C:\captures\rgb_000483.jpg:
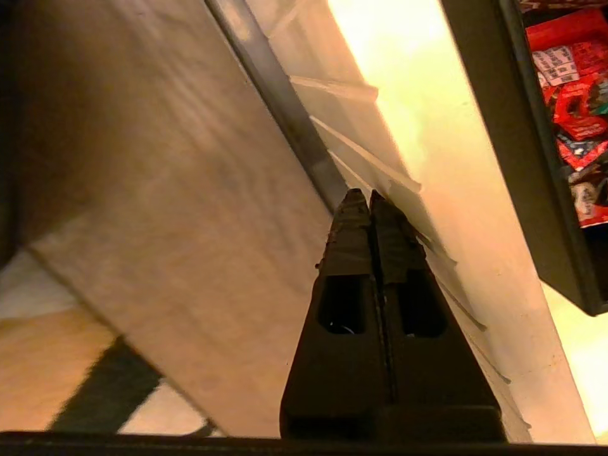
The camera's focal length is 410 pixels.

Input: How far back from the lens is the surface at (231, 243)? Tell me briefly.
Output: 52.9 centimetres.
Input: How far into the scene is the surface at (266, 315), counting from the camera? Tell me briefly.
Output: Looks like 57.3 centimetres.
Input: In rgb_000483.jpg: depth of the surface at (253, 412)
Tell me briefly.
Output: It's roughly 62.7 centimetres from the lens.
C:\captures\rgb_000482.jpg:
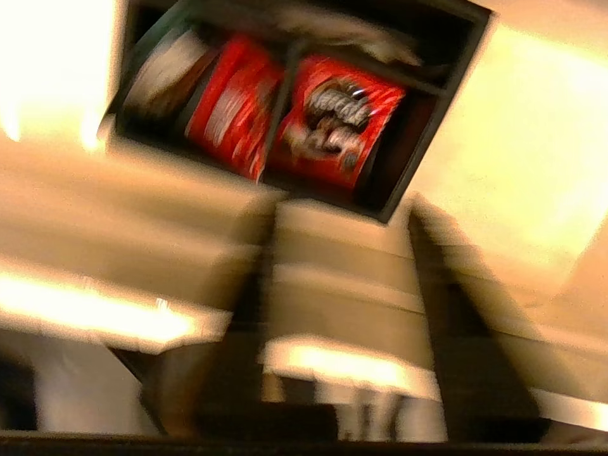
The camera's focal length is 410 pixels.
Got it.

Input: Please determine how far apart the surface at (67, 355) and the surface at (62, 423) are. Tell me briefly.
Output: Estimated: 7.2 centimetres.
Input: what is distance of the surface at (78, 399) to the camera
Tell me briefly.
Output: I'd estimate 38.5 centimetres.
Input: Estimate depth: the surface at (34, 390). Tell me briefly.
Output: 37.8 centimetres or so.
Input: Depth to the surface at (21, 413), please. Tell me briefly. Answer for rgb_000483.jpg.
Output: Depth: 56.3 centimetres.
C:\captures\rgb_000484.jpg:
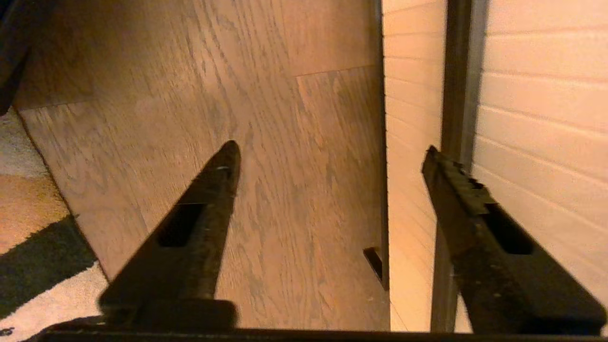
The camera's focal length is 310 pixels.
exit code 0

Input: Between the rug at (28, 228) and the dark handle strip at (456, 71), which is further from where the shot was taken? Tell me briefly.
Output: The rug sits farther back.
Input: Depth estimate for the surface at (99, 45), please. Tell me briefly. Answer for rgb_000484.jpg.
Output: About 37.9 centimetres.
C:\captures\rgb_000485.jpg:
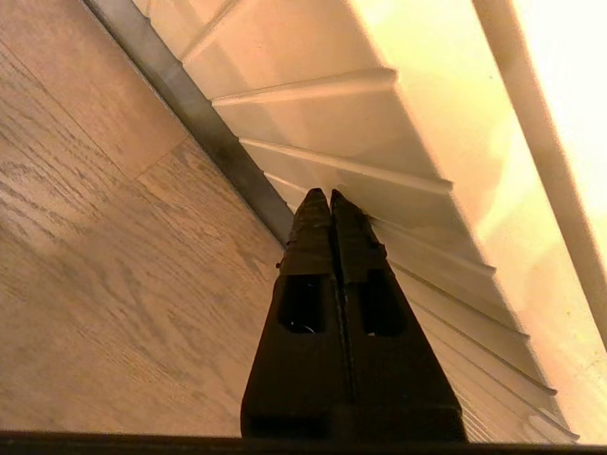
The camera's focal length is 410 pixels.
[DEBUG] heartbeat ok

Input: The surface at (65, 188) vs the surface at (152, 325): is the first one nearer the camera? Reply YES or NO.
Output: YES
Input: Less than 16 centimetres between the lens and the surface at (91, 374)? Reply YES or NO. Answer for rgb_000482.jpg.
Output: NO
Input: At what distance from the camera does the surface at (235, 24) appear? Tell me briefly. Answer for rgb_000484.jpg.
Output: 40.0 centimetres, roughly.
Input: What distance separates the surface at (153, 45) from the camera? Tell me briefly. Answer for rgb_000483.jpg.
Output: 44.0 centimetres.
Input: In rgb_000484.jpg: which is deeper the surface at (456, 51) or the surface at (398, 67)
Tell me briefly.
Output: The surface at (398, 67), I'd say.
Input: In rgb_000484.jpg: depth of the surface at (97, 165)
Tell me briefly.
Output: About 43.1 centimetres from the camera.
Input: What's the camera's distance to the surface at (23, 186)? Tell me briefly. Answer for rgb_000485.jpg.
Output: Approximately 40.4 centimetres.
